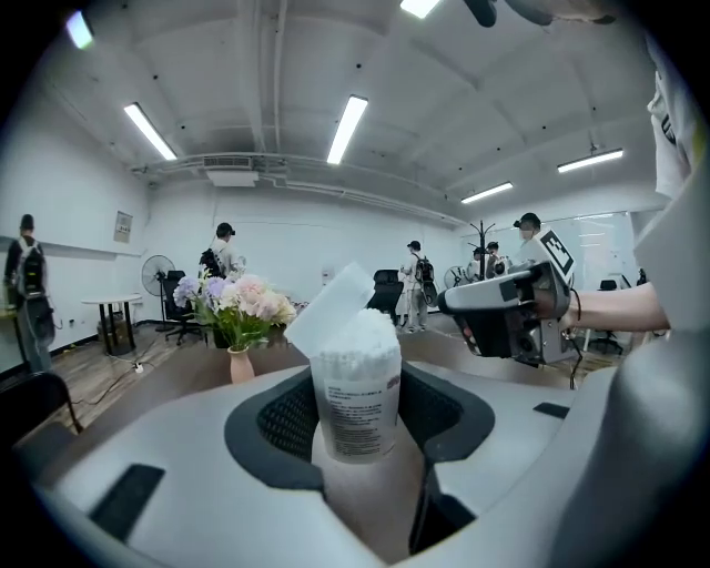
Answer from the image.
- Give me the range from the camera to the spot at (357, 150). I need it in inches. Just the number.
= 110.3
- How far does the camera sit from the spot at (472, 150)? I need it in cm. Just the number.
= 241.7
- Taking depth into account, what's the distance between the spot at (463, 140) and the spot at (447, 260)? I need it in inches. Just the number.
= 121.5
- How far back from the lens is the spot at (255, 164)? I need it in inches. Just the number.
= 91.3
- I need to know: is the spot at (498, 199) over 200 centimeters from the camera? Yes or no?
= yes
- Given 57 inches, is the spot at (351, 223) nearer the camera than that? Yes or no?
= no
